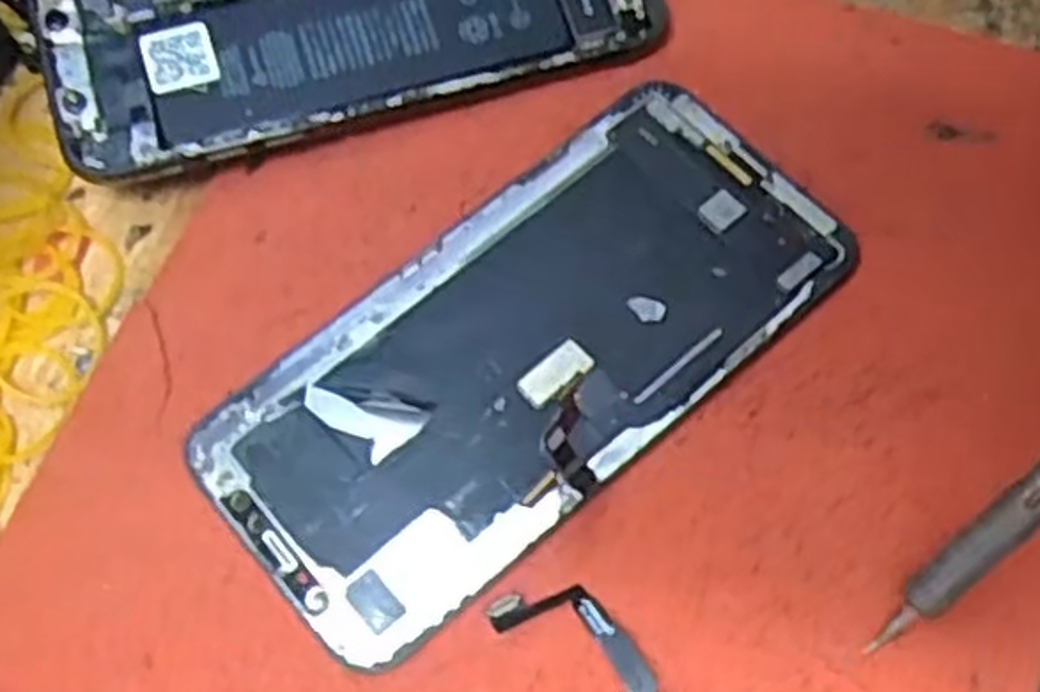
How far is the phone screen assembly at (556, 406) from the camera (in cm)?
23.7
